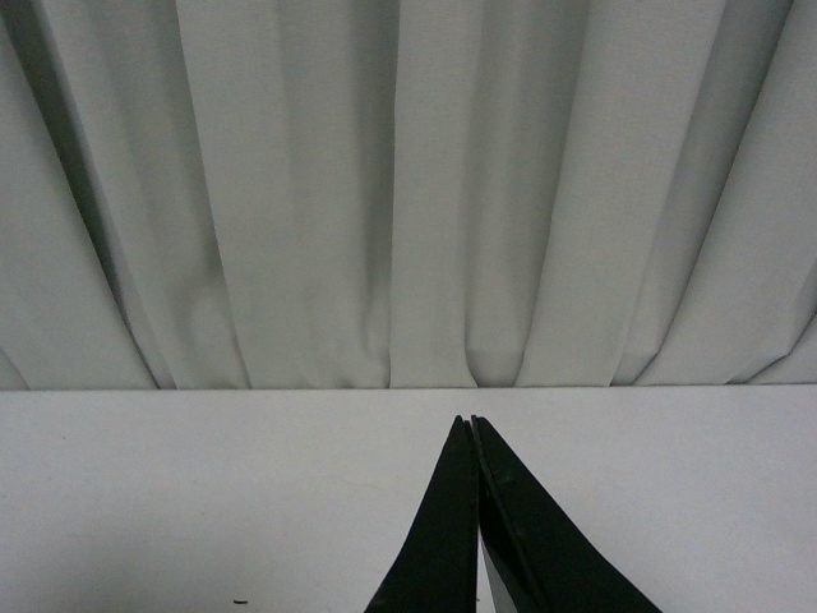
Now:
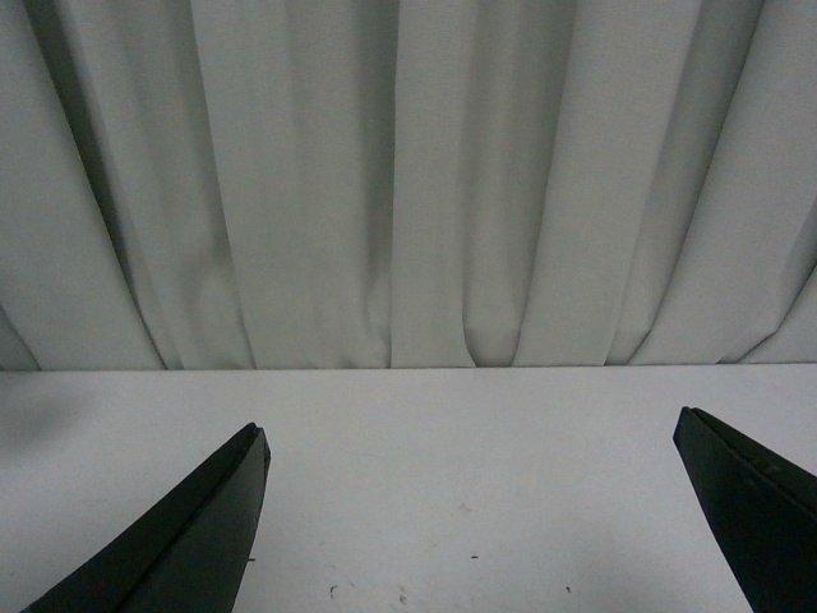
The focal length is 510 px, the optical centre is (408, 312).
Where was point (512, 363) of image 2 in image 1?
[515, 383]
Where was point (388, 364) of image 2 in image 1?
[387, 384]
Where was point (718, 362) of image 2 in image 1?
[727, 382]
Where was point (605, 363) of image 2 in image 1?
[611, 383]
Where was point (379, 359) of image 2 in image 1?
[378, 379]
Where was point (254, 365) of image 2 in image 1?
[249, 385]
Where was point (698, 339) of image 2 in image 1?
[709, 359]
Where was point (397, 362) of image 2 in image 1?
[397, 381]
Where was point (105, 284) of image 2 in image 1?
[92, 303]
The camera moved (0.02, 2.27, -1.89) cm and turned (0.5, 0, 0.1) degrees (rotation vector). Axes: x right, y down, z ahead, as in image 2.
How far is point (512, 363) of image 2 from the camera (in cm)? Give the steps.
Match in image 1: (515, 383)
Lens distortion: small
With the camera's turn undone = (515, 383) rotated by (-0.5, 0, -0.1) degrees = (515, 387)
Parallax in y = 387 − 363 = 24 px
Pixels from centre = 387 − 312 = 75 px
Depth = (focal length × move down − pixels from centre × move ahead) ÷ parallax = (510 × 2.27 − 75 × (-1.89)) ÷ 24 = (1157.7 − (-141.75)) ÷ 24 = 1299.45 ÷ 24 = 54.1 cm
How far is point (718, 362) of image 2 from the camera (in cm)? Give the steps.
Match in image 1: (727, 382)
Lens distortion: small
With the camera's turn undone = (727, 382) rotated by (-0.5, 0, -0.1) degrees = (728, 386)
Parallax in y = 386 − 362 = 24 px
Pixels from centre = 386 − 312 = 74 px
Depth = (focal length × move down − pixels from centre × move ahead) ÷ parallax = (510 × 2.27 − 74 × (-1.89)) ÷ 24 = (1157.7 − (-139.86)) ÷ 24 = 1297.56 ÷ 24 = 54.1 cm
